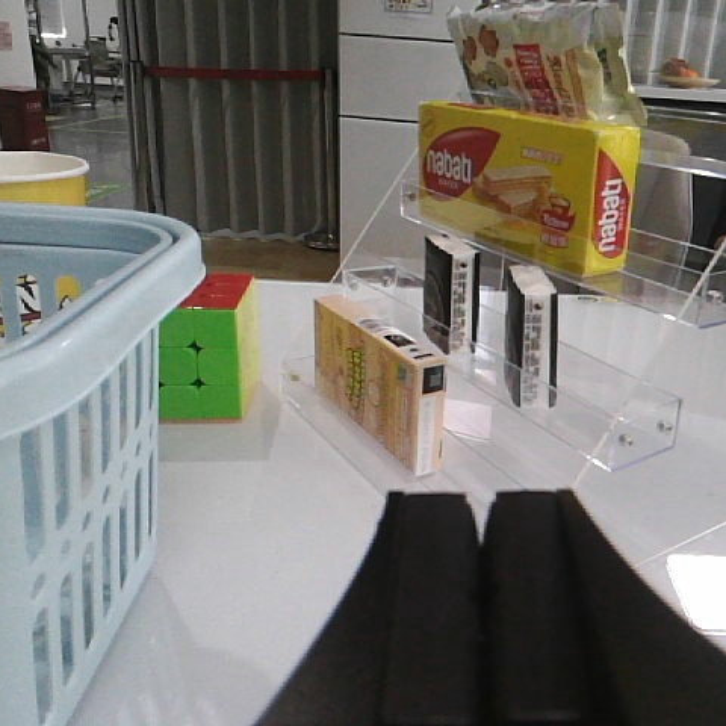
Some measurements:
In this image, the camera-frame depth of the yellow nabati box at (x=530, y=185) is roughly 19in.
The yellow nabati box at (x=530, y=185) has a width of 4in.
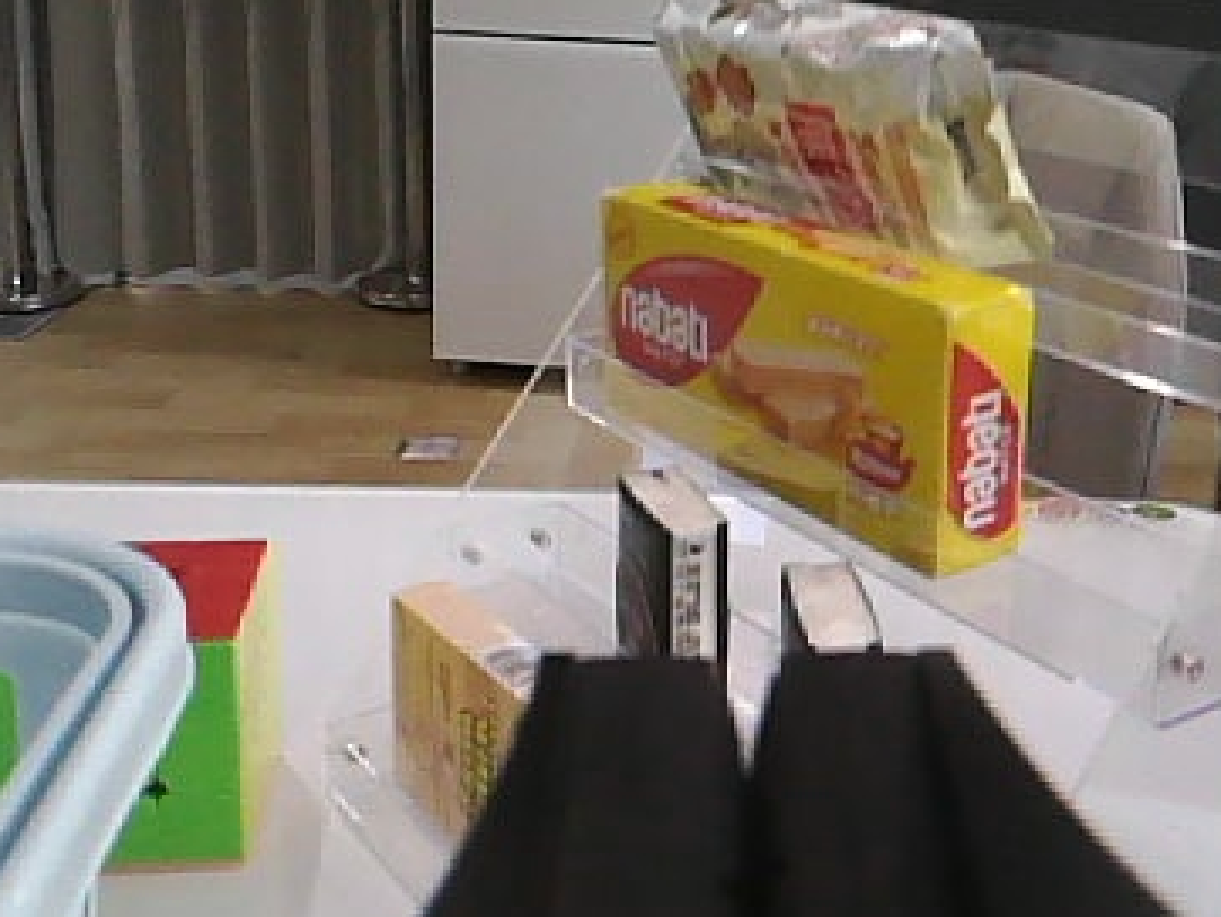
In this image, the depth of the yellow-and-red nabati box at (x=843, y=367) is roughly 21in.
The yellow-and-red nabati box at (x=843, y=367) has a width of 4in.
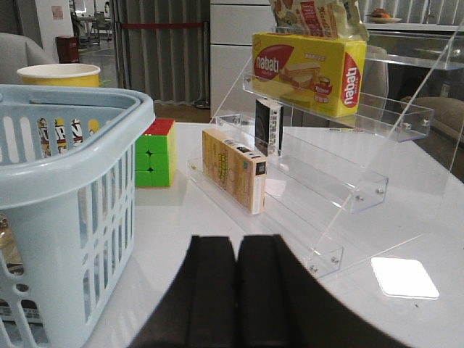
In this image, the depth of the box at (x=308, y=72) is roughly 19in.
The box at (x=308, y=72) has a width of 4in.
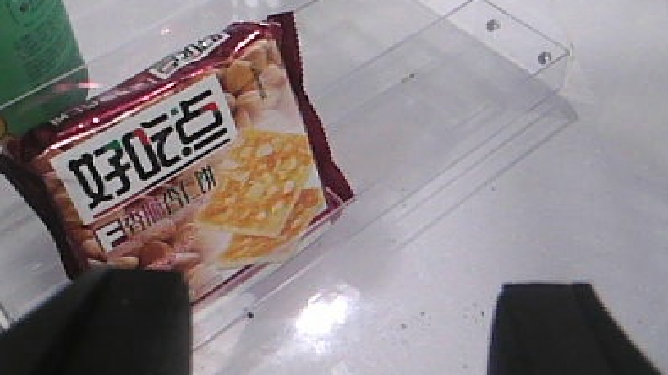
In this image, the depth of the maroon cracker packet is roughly 15in.
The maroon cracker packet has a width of 5in.
